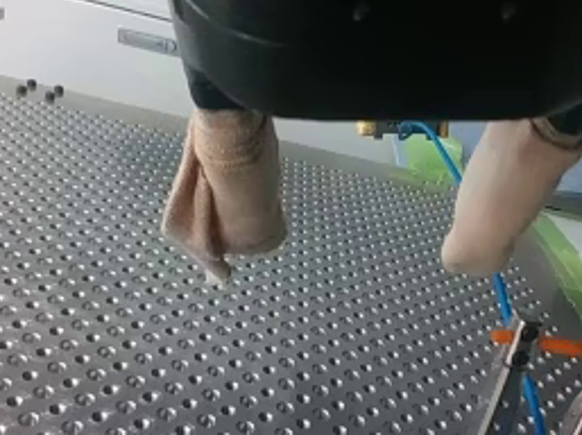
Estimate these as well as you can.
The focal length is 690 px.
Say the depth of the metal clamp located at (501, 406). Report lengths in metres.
0.172m

